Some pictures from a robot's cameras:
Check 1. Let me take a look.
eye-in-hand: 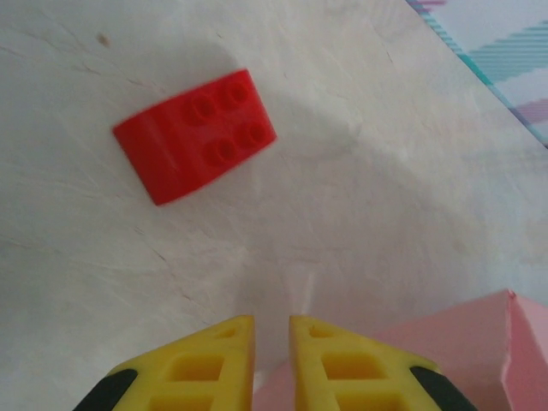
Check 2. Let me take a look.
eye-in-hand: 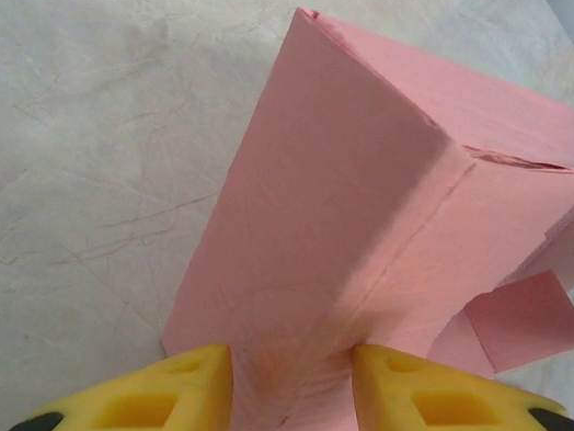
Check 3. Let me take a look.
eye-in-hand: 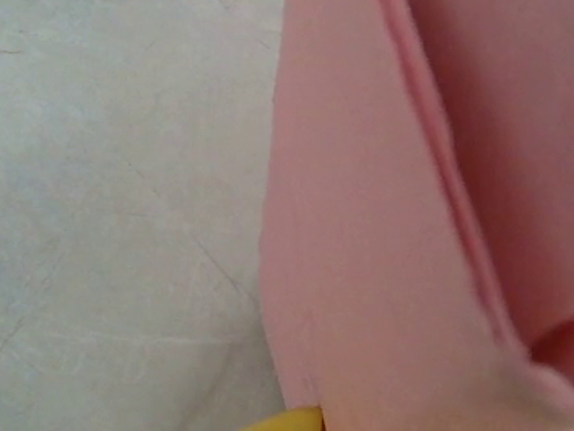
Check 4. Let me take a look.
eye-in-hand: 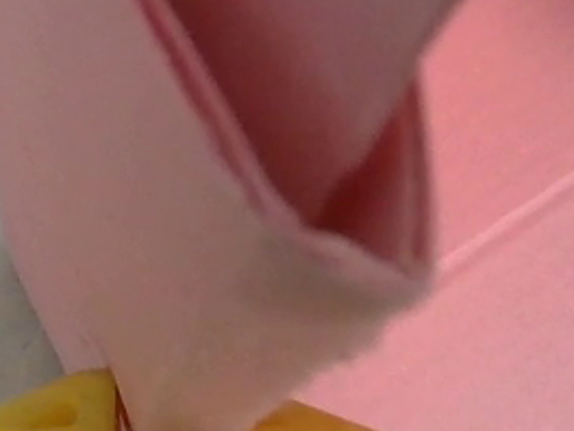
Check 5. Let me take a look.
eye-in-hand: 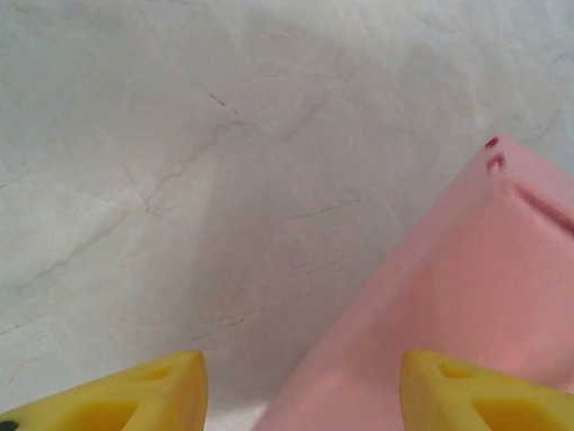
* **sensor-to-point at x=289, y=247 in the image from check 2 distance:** 83 mm
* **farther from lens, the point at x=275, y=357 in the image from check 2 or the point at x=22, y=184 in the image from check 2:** the point at x=22, y=184 in the image from check 2
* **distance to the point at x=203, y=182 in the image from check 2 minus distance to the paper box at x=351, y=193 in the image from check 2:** 88 mm
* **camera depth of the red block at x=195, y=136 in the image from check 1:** 117 mm
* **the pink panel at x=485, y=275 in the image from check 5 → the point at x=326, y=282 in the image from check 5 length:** 159 mm
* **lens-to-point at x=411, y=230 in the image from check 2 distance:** 66 mm
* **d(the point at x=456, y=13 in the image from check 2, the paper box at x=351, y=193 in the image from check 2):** 359 mm
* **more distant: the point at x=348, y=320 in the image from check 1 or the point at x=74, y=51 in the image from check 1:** the point at x=348, y=320 in the image from check 1
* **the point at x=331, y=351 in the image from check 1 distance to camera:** 70 mm
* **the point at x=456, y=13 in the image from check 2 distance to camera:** 358 mm
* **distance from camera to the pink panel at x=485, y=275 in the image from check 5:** 99 mm
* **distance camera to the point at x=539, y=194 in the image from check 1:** 506 mm
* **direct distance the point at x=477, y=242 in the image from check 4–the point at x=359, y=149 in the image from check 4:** 112 mm
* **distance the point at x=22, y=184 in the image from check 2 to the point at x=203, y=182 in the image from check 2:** 58 mm
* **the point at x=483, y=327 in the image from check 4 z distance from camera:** 155 mm
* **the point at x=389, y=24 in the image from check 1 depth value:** 242 mm
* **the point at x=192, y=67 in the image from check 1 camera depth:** 138 mm
